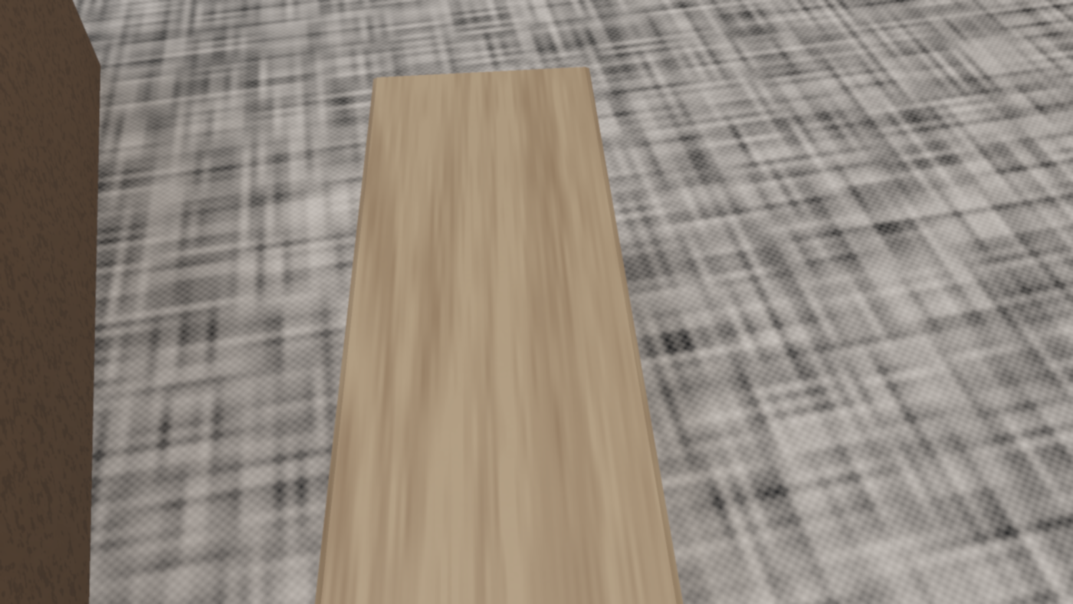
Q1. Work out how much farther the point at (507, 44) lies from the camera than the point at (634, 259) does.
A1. About 9.1 centimetres

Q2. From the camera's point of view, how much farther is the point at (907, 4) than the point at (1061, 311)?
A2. About 12.6 centimetres

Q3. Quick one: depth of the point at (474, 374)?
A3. About 17.0 centimetres

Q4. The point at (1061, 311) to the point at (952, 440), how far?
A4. About 6.7 centimetres

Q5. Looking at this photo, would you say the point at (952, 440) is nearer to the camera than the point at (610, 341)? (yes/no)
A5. No

